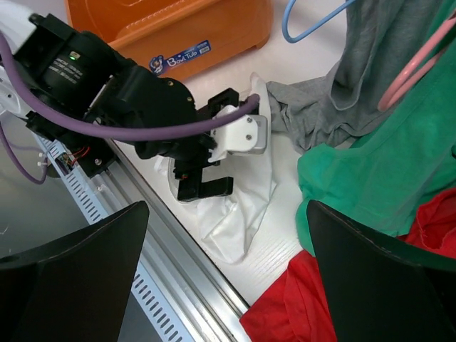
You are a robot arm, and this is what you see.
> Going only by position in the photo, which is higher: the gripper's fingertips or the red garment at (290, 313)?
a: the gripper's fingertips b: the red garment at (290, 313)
a
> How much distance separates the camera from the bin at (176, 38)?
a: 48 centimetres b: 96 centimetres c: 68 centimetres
a
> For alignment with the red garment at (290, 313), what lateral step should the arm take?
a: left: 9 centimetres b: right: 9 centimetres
b
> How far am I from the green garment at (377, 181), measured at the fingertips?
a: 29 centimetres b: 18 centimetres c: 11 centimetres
b
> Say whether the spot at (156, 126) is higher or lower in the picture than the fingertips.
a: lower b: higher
b
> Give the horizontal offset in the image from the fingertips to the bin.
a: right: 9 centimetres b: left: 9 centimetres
b
